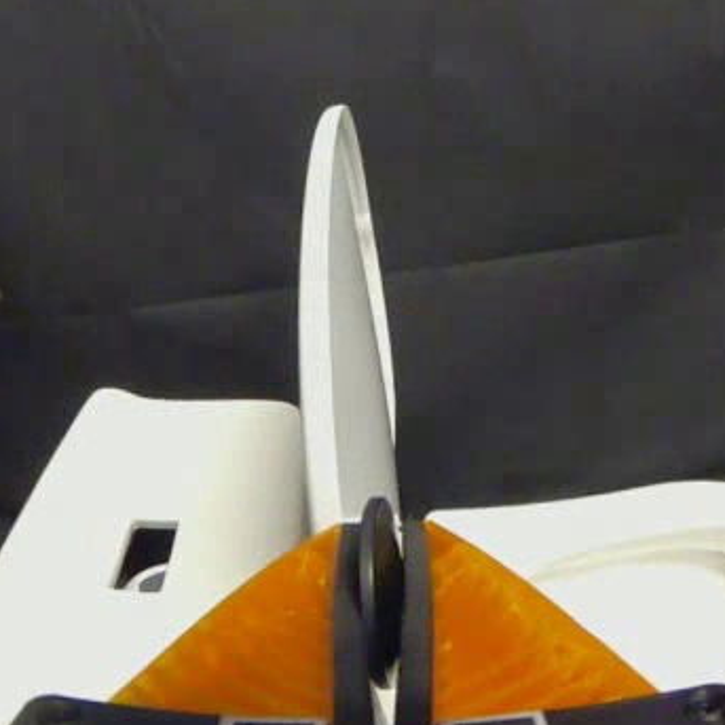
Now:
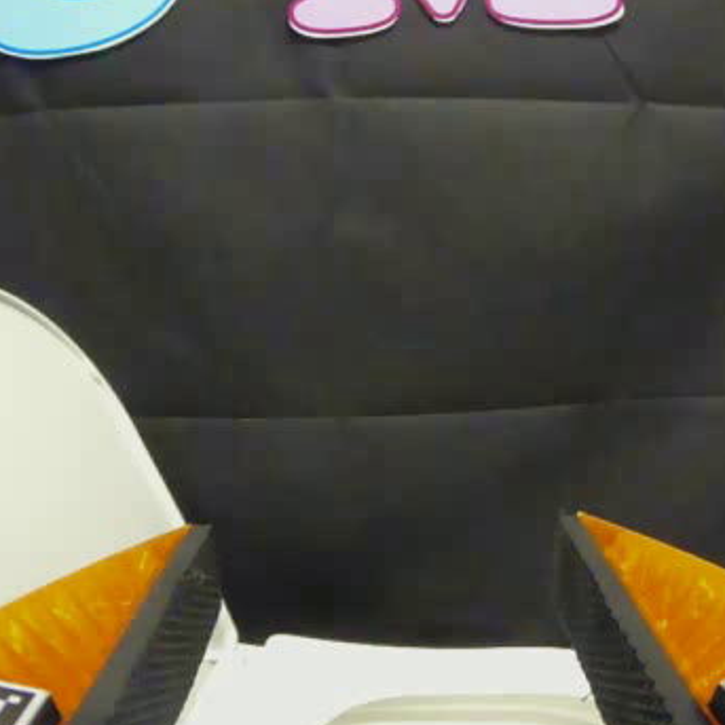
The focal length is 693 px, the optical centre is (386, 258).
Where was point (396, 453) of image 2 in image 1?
[494, 299]
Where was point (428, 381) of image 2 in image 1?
[524, 225]
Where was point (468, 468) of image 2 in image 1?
[559, 308]
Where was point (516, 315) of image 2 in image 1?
[604, 158]
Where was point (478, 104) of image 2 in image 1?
out of view
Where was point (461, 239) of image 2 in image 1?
[554, 85]
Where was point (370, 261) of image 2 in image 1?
[469, 108]
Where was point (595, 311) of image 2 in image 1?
[670, 152]
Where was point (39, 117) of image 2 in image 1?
out of view
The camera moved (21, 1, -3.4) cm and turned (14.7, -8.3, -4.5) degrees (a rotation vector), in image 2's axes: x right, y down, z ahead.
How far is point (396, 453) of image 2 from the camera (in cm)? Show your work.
In image 1: (494, 299)
Lens distortion: too large to triangulate
Estimated depth ≈ 75.6 cm
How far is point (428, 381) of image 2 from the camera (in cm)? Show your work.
In image 1: (524, 225)
Lens distortion: too large to triangulate
Estimated depth ≈ 74.7 cm
